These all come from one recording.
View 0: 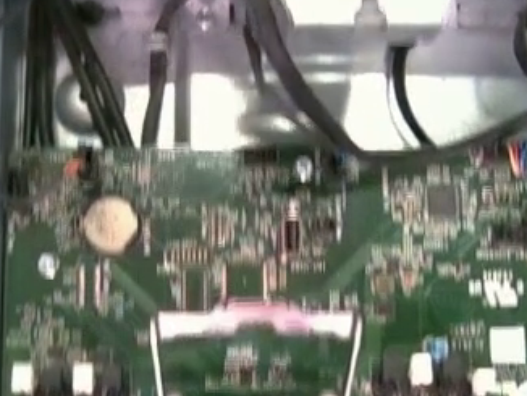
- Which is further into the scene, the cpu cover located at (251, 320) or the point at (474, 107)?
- the point at (474, 107)
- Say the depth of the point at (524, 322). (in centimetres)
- 23.7 cm
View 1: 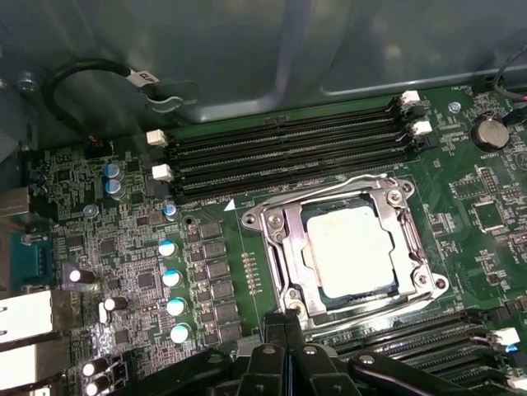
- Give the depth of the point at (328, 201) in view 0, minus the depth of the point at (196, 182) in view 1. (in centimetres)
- 6.2 cm
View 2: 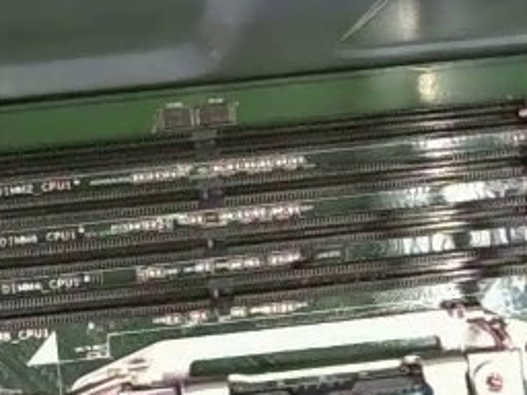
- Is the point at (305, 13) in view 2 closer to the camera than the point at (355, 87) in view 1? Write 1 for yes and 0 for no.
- 1
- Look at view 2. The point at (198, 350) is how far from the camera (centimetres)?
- 17.0 cm
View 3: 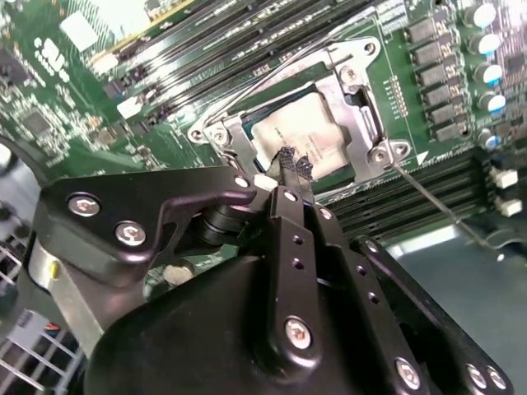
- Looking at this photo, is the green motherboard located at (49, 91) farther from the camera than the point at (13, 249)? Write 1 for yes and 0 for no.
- 0
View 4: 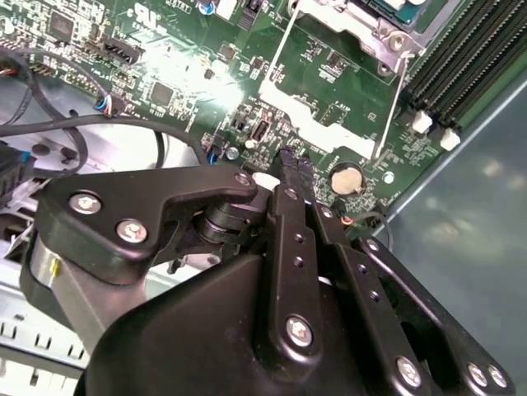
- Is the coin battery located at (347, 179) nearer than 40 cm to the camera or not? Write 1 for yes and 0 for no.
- 1
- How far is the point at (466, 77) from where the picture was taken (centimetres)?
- 17.1 cm
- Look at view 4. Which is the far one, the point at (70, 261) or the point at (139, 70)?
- the point at (139, 70)
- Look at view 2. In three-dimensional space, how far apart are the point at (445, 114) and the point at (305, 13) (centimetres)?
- 5.5 cm
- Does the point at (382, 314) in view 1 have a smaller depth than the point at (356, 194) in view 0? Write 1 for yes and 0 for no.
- 1
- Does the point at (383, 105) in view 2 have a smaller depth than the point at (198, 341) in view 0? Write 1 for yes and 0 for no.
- 1
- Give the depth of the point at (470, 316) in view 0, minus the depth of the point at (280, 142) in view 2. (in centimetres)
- 6.2 cm
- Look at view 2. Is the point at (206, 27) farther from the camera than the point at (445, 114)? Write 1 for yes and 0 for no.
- 0
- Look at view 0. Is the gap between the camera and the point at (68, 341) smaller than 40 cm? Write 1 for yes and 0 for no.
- 1
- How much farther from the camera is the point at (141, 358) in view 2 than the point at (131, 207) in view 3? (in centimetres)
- 9.1 cm
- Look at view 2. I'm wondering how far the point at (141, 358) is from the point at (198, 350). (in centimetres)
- 1.2 cm
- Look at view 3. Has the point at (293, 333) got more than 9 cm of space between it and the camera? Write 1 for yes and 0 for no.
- 0
